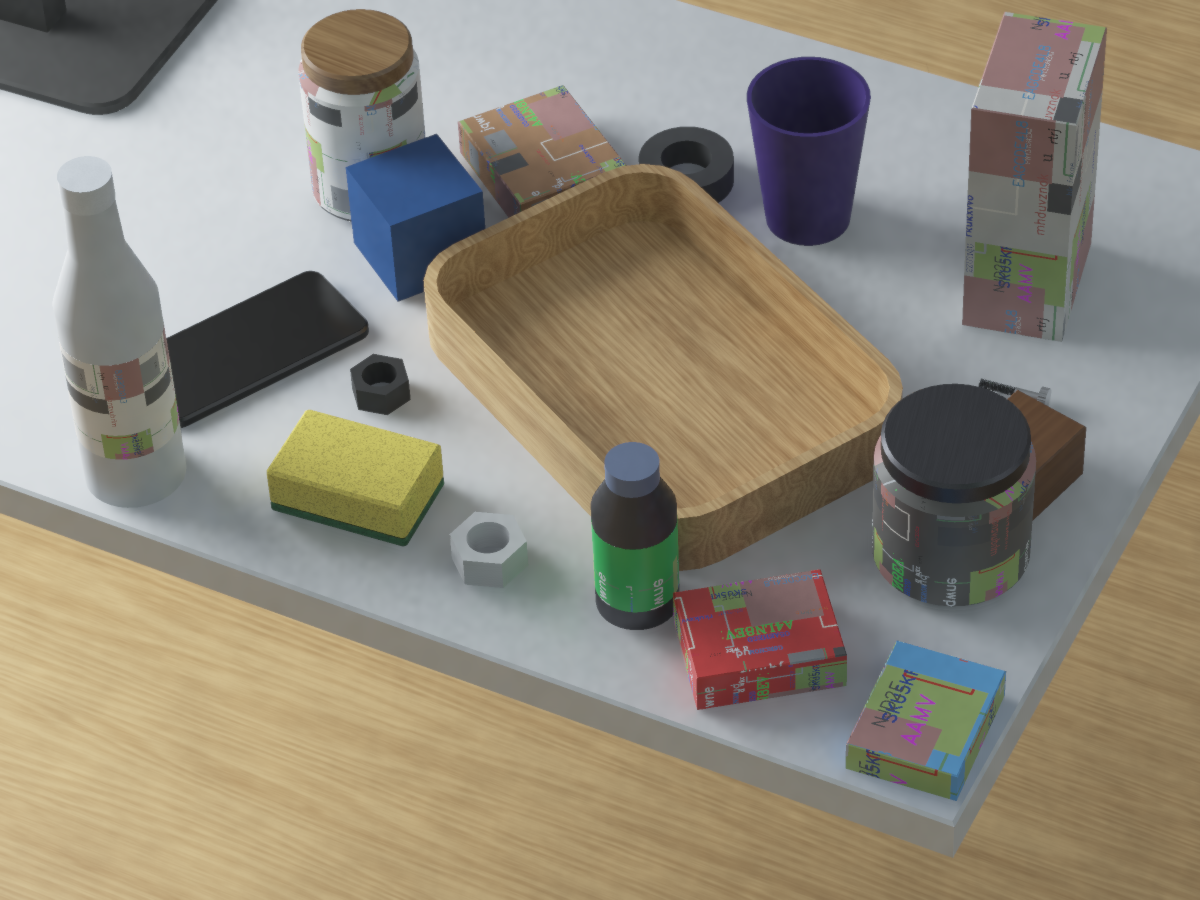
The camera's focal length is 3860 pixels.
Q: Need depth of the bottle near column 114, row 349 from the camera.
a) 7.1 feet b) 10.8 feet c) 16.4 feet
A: a) 7.1 feet
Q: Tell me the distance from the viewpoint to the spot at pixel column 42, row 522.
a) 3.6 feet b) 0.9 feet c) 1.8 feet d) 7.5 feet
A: d) 7.5 feet
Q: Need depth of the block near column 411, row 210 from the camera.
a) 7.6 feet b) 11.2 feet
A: a) 7.6 feet
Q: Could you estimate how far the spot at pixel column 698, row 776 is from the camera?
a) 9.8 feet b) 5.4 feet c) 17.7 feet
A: a) 9.8 feet
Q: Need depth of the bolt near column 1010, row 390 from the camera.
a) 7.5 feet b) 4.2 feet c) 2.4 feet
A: a) 7.5 feet
